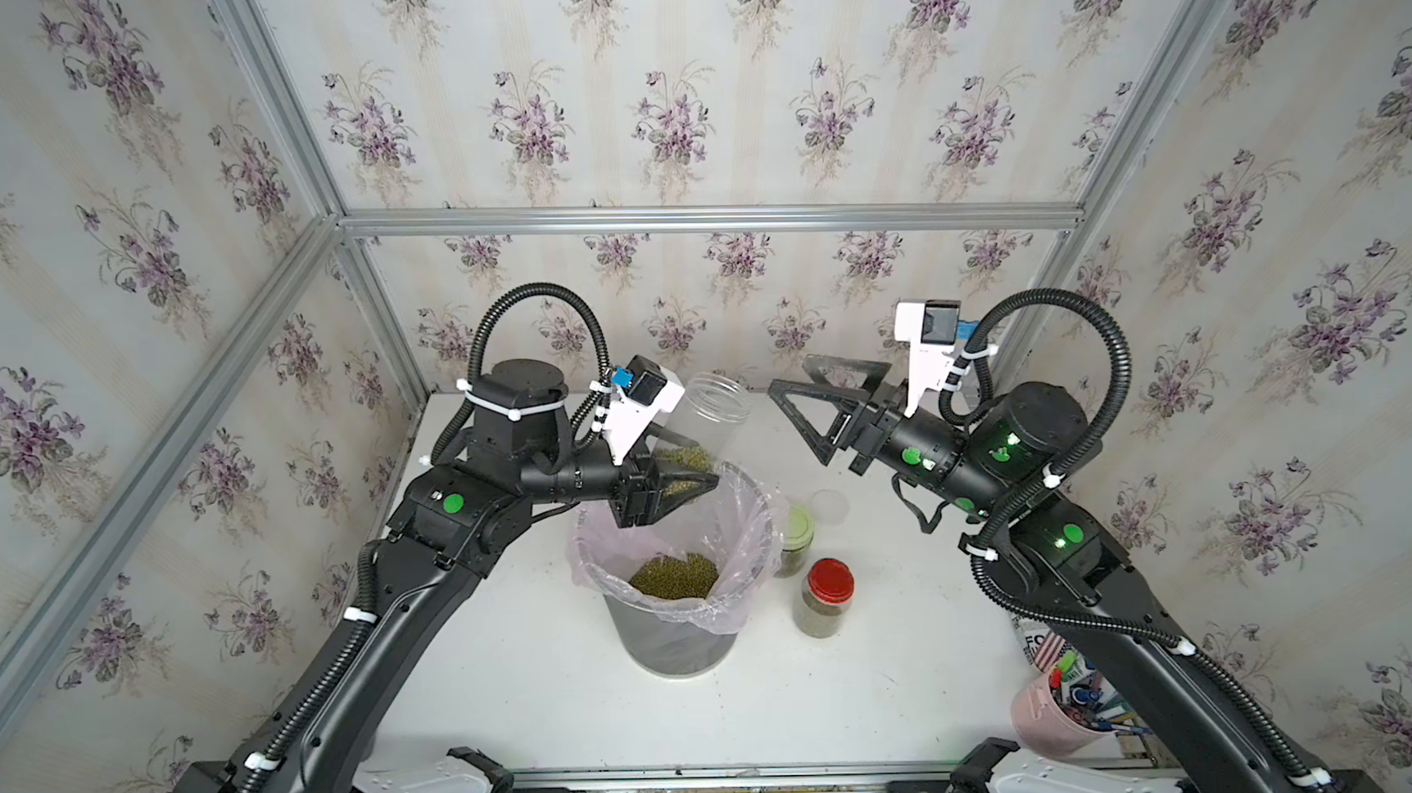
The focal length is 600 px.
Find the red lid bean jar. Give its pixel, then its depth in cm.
(828, 586), 82.3 cm
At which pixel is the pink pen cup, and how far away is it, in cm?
(1036, 718), 76.0 cm
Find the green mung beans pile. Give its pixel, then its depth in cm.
(685, 574), 92.5 cm
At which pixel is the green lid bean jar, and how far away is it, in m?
(800, 533), 0.895 m
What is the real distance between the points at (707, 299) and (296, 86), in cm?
67.9
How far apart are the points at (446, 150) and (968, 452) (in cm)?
85.8
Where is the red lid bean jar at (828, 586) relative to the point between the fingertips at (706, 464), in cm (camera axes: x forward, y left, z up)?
22.2, -17.3, -17.3
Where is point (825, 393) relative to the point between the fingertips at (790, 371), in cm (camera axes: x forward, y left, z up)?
-6.5, -1.7, -2.5
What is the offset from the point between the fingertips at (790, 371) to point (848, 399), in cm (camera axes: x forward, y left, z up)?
-7.8, -3.2, -3.2
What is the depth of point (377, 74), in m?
0.823
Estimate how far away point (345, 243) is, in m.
0.956
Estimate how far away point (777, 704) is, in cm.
84.5
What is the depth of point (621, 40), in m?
0.813
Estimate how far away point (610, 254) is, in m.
1.048
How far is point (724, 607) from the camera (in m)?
0.648
